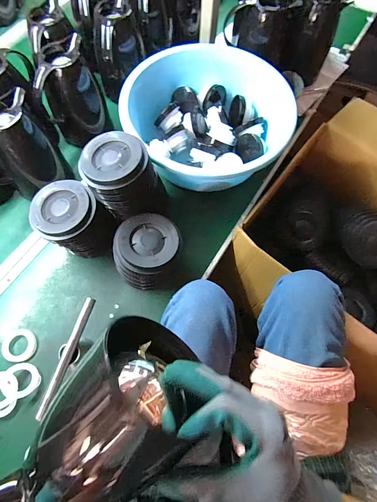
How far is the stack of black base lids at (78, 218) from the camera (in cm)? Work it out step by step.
Edges: (29, 222), (117, 222)
Physical size ≈ 17.7 cm
Size in pixels = 117 − 29 = 88 px
Focal length ≈ 290 px
Distance from the camera = focal length × physical size ÷ size in pixels = 290 × 17.7 ÷ 88 = 58.3 cm
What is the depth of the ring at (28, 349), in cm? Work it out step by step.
Edges: (1, 346), (37, 346)
Physical size ≈ 6.8 cm
Size in pixels = 37 − 1 = 36 px
Distance from the camera = focal length × physical size ÷ size in pixels = 290 × 6.8 ÷ 36 = 54.8 cm
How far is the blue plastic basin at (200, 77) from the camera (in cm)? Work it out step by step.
Edges: (118, 116), (297, 116)
Physical size ≈ 41.8 cm
Size in pixels = 297 − 118 = 179 px
Distance from the camera = focal length × physical size ÷ size in pixels = 290 × 41.8 ÷ 179 = 67.7 cm
